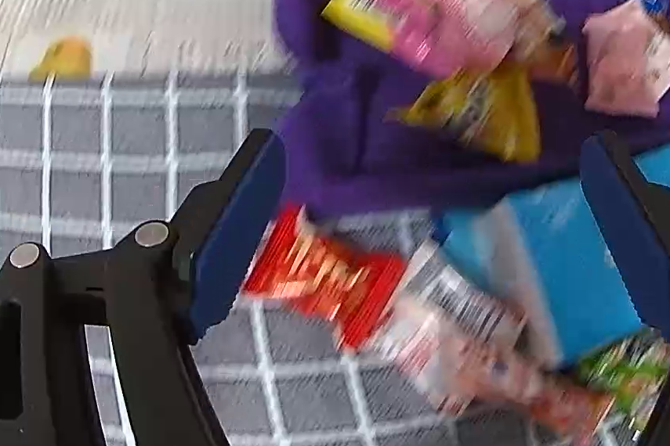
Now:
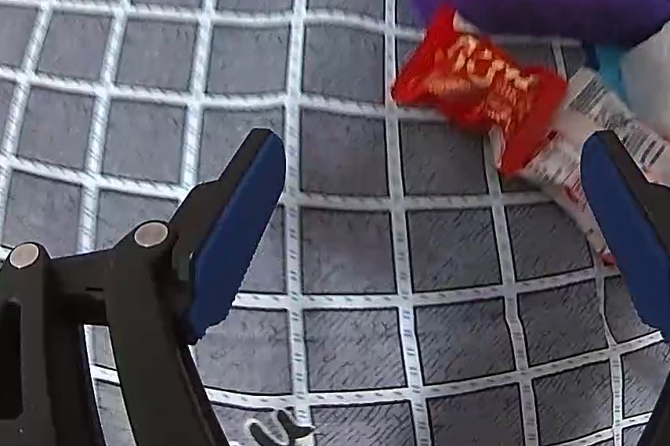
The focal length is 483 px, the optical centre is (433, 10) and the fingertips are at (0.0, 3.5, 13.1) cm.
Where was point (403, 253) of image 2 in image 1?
[277, 406]
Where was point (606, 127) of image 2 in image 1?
[442, 303]
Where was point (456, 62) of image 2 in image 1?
[292, 267]
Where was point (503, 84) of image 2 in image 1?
[330, 284]
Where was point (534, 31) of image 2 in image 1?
[382, 209]
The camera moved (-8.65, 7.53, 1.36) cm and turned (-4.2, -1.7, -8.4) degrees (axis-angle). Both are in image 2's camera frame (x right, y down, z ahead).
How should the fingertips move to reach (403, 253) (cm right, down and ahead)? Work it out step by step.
Match in image 1: (277, 406)
Lens distortion: too large to triangulate
Depth ~ 16.7 cm
Right of the camera ~ -1.1 cm
Down from the camera ~ 9.3 cm
From the fingertips = (right, down, depth) - fingertips = (-1.1, 9.3, 16.7) - (0.0, 3.5, 13.1) = (-1.1, 5.8, 3.6) cm
Between the fingers? no
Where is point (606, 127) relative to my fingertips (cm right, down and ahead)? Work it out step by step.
Match in image 1: (442, 303)
Lens distortion: too large to triangulate
Depth ~ 19.7 cm
Right of the camera ~ 7.6 cm
Down from the camera ~ 5.1 cm
From the fingertips = (right, down, depth) - fingertips = (7.6, 5.1, 19.7) - (0.0, 3.5, 13.1) = (7.6, 1.6, 6.6) cm
Between the fingers? no
